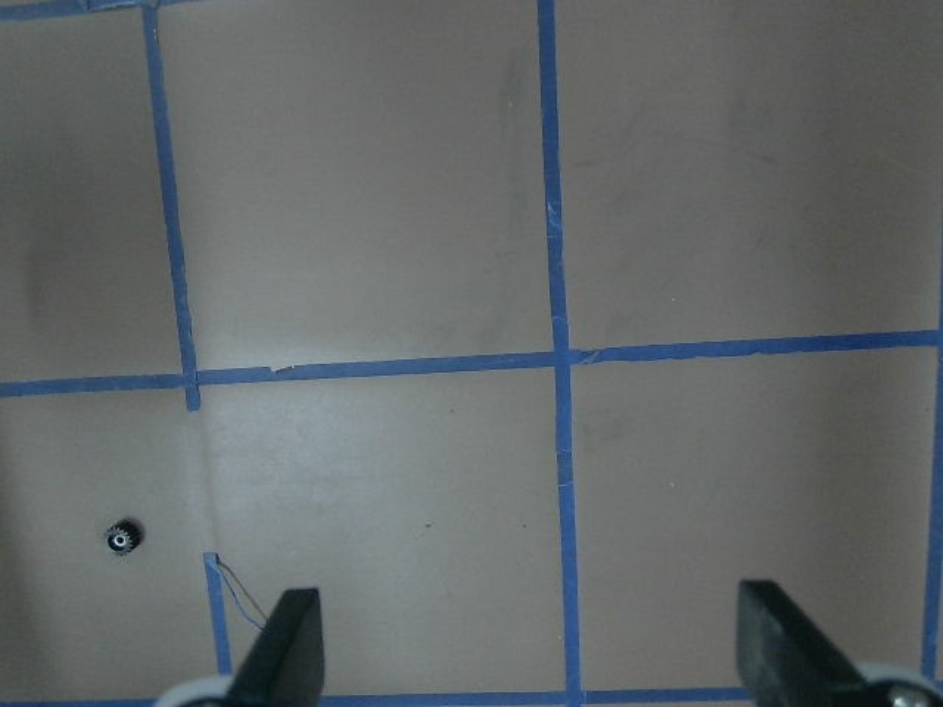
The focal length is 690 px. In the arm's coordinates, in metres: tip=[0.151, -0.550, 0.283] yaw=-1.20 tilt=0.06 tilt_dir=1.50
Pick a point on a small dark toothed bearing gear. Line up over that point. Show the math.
Small dark toothed bearing gear: at (125, 533)
Where the gripper would land: (519, 404)
Error right in the image ≈ -0.272 m
Error up in the image ≈ -0.087 m
Image right, in the arm's axes = (cos(yaw), sin(yaw)) = (cos(-1.20), sin(-1.20)) = (0.362, -0.932)
Image up, in the arm's axes = (-sin(yaw), cos(yaw)) = (0.932, 0.362)
Move = error right · image right + error up · image up = -0.272 · (0.362, -0.932) + (-0.087) · (0.932, 0.362) = (-0.180, 0.222) m
New position = tip + move = (0.151, -0.550) + (-0.180, 0.222) = (-0.029, -0.328) m
Length of the move = √((-0.180)² + 0.222²) = 0.286 m
Lined up before moving (within 0.02 m)? 0.286 ≥ 0.02, so no
